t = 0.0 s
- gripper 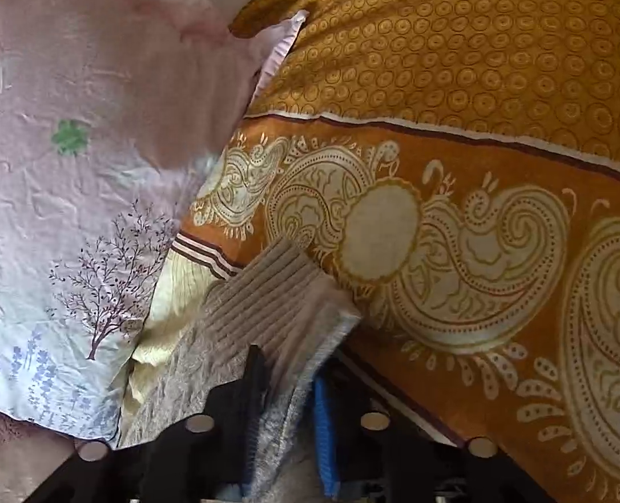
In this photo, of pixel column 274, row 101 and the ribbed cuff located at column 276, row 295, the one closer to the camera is the ribbed cuff located at column 276, row 295.
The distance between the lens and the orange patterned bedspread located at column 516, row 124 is 10cm.
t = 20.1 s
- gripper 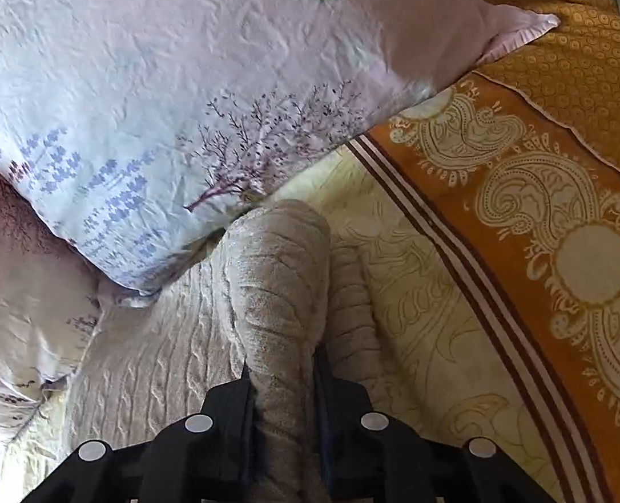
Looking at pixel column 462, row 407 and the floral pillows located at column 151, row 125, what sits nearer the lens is pixel column 462, row 407.
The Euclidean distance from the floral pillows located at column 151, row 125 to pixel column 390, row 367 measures 19cm.
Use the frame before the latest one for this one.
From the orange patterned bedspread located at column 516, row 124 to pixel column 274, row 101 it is 16cm.
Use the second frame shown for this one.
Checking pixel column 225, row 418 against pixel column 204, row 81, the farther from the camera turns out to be pixel column 204, row 81.
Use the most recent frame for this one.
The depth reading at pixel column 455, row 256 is 16cm.
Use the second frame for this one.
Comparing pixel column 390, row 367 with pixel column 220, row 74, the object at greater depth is pixel column 220, row 74.
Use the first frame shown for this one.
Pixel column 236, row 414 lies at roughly 8cm from the camera.
